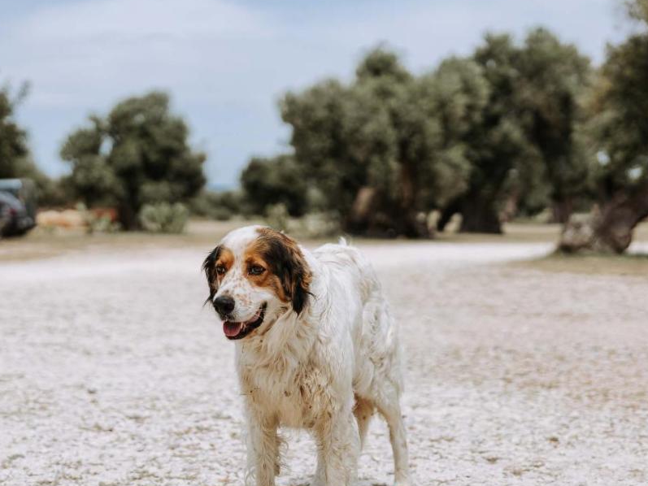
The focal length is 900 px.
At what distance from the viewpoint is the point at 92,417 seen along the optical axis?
679cm

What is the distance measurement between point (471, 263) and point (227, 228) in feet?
81.1

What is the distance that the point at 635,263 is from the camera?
20.7 m

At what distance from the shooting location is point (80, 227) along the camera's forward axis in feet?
142

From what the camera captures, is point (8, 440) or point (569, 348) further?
point (569, 348)

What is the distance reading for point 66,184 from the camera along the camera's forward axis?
45.1 m

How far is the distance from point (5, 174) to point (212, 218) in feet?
58.6

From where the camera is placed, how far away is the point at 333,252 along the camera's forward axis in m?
4.97

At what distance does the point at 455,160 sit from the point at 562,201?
47.9 feet

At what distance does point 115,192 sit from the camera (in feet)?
144

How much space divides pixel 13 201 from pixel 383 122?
551 inches

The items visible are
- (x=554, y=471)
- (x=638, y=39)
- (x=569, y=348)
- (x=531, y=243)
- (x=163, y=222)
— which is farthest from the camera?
(x=163, y=222)

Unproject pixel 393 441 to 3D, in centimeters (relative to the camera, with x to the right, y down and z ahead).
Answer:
(39, 111, 503)

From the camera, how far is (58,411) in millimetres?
6950

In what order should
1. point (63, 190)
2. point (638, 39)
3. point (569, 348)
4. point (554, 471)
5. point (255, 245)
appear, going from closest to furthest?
point (255, 245) < point (554, 471) < point (569, 348) < point (638, 39) < point (63, 190)

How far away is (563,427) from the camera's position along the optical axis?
663cm

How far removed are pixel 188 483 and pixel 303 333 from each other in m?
1.63

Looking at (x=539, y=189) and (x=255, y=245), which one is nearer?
(x=255, y=245)

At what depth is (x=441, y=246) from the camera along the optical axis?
31.2 meters

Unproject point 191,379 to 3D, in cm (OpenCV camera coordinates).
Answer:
(-123, 127, 826)

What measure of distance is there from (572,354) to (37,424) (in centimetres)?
579

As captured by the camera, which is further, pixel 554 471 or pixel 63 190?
pixel 63 190

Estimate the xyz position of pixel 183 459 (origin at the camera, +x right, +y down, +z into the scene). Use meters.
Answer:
(-0.91, 1.40, 5.74)
